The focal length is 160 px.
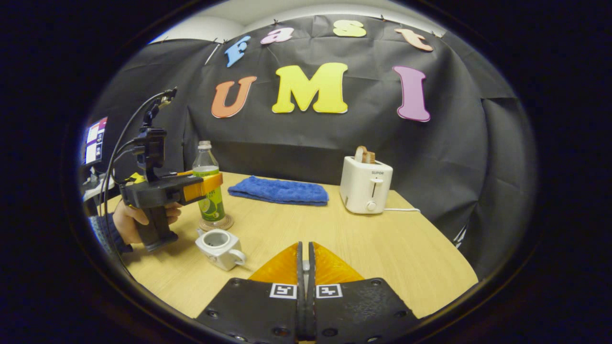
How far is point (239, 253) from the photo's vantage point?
18.6 centimetres

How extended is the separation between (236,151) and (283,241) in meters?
0.635

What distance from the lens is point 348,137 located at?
1.819ft

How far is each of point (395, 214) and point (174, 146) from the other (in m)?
1.333

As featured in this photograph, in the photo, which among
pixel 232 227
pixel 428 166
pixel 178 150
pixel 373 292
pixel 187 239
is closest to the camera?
pixel 373 292

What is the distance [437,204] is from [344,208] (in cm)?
45.7

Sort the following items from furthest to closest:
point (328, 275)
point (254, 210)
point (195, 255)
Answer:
1. point (254, 210)
2. point (195, 255)
3. point (328, 275)

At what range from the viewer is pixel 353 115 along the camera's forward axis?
52.1 cm

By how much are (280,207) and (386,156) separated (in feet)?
1.448

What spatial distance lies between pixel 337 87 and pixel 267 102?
1.072 feet

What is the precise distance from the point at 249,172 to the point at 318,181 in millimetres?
352

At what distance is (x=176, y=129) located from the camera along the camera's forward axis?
785 millimetres

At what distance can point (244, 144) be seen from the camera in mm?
715

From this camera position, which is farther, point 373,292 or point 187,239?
point 187,239

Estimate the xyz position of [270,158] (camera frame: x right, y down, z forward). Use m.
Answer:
(-0.144, -0.146, 0.694)

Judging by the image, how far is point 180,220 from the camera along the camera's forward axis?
0.309 m

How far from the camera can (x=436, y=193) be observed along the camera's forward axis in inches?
19.14

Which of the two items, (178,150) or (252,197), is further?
(178,150)

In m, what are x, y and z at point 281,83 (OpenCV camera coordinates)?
(-0.100, -0.544, 0.582)

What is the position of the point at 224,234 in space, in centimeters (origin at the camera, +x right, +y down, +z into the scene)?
(-12.1, 8.3, 21.1)

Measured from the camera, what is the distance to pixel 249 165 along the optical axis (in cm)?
74.6

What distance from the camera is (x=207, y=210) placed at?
0.916 feet

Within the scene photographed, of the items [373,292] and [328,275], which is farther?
[328,275]
